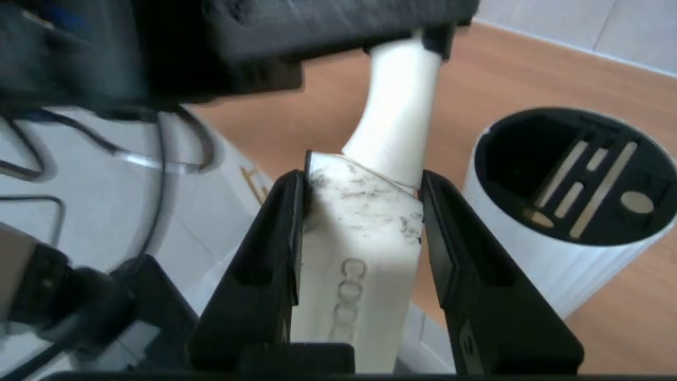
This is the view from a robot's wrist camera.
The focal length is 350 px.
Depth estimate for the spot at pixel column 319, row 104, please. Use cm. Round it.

67

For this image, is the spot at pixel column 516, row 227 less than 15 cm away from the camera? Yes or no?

No.

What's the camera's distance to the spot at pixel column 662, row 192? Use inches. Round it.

10

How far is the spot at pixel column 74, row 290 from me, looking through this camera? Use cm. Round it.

36

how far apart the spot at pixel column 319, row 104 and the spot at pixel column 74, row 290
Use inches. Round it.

19

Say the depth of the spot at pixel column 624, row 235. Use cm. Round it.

23

